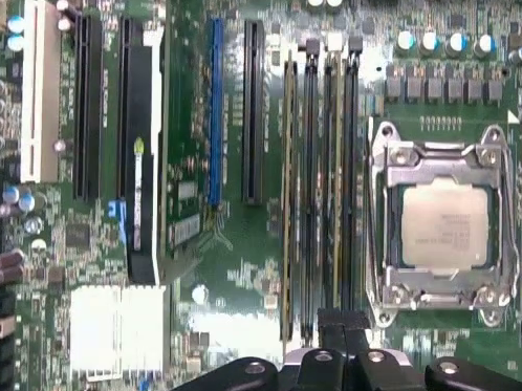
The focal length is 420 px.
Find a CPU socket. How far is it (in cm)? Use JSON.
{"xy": [440, 242], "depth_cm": 20.5}
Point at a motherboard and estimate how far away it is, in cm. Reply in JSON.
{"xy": [249, 134], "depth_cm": 20.7}
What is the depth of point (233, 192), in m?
0.210
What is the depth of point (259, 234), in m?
0.209
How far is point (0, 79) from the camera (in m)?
0.203
